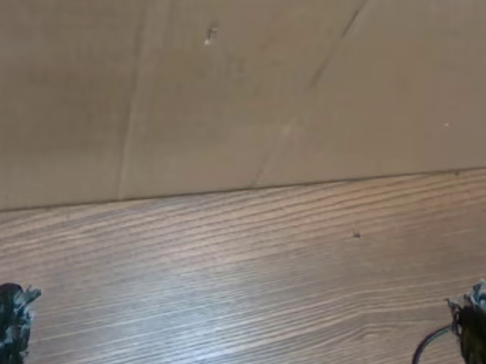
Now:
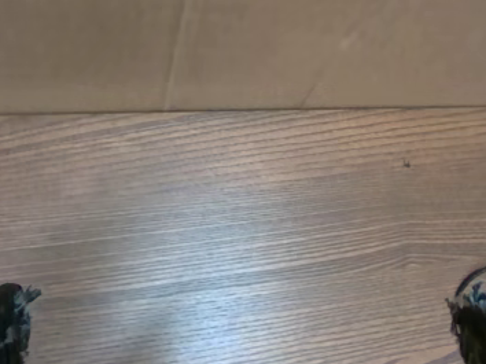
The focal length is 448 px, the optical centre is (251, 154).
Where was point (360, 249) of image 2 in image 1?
[318, 323]
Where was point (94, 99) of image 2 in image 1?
[48, 195]
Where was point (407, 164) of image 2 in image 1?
[356, 234]
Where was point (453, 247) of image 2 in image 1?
[408, 314]
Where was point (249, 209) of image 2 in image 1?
[206, 292]
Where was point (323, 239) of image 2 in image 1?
[281, 317]
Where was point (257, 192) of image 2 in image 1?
[213, 275]
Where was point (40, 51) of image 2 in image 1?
out of view
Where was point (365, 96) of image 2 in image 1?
[312, 173]
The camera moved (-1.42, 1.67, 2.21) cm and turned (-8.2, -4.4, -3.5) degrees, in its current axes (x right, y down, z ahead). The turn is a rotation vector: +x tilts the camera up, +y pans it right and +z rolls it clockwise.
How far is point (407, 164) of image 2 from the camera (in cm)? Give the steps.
In image 1: (356, 234)
Lens distortion: small
Corrected for the turn = (356, 234) rotated by (8.2, 4.4, 3.5) degrees = (388, 177)
Shift in x = 388 − 407 = -19 px
Pixels from centre = 388 − 251 = 137 px
Depth = (focal length × move right − pixels from centre × move ahead) ÷ shift = (448 × (-1.42) − 137 × 2.21) ÷ (-19) = (-636.16 − 302.77) ÷ (-19) = -938.93 ÷ (-19) = 49.4 cm
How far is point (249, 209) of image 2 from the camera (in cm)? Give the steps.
In image 1: (206, 292)
Lens distortion: small
Corrected for the turn = (206, 292) rotated by (8.2, 4.4, 3.5) degrees = (235, 222)
Shift in x = 235 − 249 = -14 px
Pixels from centre = 235 − 251 = -16 px
Depth = (focal length × move right − pixels from centre × move ahead) ÷ shift = (448 × (-1.42) − (-16) × 2.21) ÷ (-14) = (-636.16 − (-35.36)) ÷ (-14) = -600.8 ÷ (-14) = 42.9 cm
